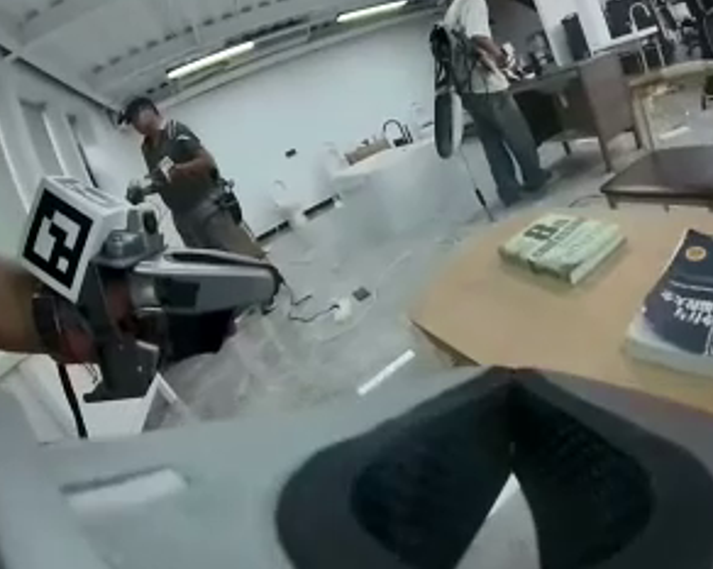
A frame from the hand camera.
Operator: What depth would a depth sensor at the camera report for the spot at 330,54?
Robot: 4.80 metres
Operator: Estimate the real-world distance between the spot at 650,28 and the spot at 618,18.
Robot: 0.50 metres
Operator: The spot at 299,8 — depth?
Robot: 4.23 metres
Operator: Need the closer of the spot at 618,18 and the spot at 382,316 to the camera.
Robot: the spot at 382,316
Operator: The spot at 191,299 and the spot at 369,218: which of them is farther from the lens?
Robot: the spot at 369,218
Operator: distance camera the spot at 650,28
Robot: 2.45 metres
